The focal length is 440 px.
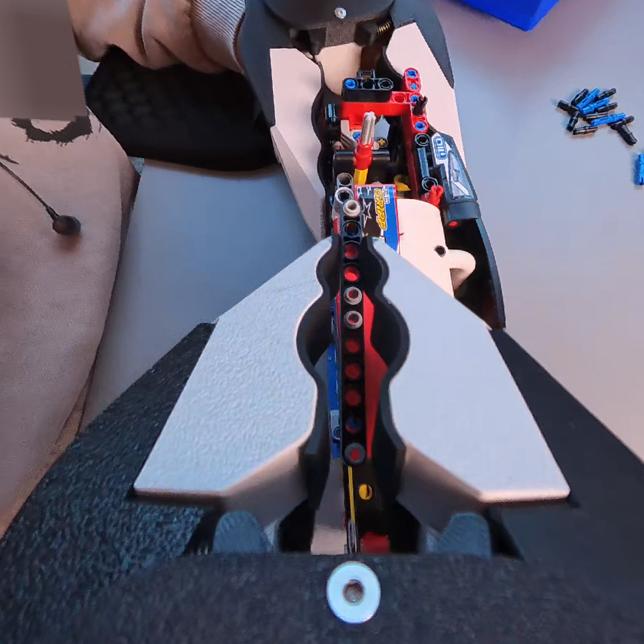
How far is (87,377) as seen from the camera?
286 millimetres

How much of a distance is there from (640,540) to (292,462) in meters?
0.049

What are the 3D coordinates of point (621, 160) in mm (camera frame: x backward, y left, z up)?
(-289, -213, 116)

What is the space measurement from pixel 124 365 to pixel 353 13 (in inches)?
9.64

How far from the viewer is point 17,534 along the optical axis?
66 millimetres

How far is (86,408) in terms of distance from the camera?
0.290 m

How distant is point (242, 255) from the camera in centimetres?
30.7

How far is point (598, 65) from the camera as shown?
31.5 cm

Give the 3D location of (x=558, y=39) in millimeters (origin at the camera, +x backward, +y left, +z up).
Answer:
(-328, -194, 233)

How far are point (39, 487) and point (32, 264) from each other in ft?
0.763

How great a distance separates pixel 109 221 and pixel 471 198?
244 mm

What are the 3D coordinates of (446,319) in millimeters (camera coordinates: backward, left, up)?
(-96, -28, 1)

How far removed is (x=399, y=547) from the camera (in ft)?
0.473

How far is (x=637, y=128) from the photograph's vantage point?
29.4cm

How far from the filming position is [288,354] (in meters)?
0.089

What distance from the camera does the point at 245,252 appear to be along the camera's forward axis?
307 millimetres

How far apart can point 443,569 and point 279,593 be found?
0.75 inches
